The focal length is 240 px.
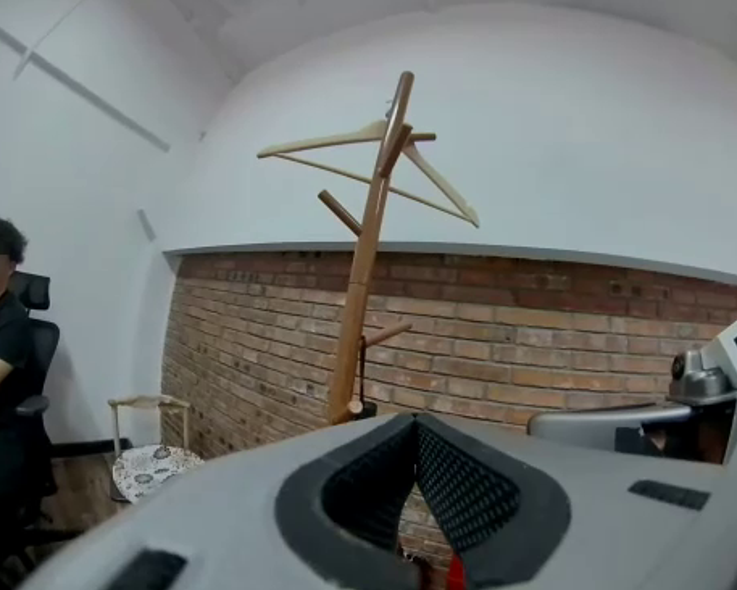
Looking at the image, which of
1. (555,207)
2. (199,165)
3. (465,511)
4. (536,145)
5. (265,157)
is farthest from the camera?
(199,165)

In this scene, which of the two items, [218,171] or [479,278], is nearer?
[479,278]

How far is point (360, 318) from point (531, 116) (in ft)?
2.826

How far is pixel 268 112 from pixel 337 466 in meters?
1.746

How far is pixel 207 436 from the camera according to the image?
111.2 cm

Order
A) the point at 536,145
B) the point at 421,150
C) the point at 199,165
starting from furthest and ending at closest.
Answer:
the point at 199,165, the point at 421,150, the point at 536,145

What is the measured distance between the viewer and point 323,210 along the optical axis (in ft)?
2.756

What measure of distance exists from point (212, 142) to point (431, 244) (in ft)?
5.999

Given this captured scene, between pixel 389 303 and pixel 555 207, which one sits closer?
pixel 555 207

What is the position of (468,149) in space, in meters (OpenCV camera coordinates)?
(0.302, -0.469, 0.659)

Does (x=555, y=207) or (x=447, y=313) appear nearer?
(x=555, y=207)

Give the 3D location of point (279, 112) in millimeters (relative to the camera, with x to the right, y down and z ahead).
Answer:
(-534, -1021, 1179)

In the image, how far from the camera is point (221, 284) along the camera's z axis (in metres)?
1.247

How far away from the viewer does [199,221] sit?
4.069 ft

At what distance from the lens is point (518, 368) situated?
1.980ft

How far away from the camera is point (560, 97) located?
55.1cm

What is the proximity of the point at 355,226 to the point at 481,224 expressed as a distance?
40.6 centimetres

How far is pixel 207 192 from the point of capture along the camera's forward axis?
1.286 metres

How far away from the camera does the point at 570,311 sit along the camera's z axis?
56.7cm

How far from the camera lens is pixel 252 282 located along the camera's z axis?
3.718 ft

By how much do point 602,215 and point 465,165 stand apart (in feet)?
1.403

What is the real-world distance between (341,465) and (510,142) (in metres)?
0.876

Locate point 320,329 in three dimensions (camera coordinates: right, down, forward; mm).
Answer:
(-182, 129, 914)
